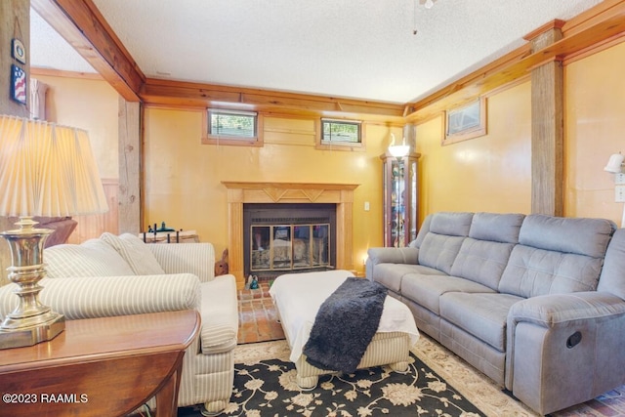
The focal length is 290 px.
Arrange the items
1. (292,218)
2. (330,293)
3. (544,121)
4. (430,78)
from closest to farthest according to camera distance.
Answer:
(330,293) → (544,121) → (430,78) → (292,218)

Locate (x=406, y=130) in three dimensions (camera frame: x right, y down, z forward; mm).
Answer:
(1455, -1206, 4520)

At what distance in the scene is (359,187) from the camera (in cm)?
446

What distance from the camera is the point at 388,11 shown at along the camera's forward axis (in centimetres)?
227

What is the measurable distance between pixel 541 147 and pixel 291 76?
2.66m

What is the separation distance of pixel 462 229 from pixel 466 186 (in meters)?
0.81

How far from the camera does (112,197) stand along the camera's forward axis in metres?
3.67

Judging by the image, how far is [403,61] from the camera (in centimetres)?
305

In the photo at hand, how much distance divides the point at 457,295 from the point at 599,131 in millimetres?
1772

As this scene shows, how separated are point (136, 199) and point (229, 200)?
3.56 ft

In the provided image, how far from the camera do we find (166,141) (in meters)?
3.79

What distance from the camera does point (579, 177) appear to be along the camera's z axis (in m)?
2.50

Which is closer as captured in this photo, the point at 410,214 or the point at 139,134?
the point at 139,134

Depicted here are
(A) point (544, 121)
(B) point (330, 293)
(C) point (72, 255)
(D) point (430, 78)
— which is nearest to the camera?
(C) point (72, 255)

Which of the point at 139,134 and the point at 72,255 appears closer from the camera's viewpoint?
the point at 72,255

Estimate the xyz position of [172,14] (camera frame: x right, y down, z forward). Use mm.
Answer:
(-1114, -1545, 2328)

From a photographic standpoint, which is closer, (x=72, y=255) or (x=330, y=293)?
(x=72, y=255)

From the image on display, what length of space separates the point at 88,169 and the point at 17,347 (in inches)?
25.0

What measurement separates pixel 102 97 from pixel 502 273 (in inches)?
187

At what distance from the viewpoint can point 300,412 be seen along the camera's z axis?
164 centimetres

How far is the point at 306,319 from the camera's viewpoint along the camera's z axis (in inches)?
72.4

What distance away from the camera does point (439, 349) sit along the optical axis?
234 cm

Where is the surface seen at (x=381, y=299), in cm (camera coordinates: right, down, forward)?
(48, 64, 205)
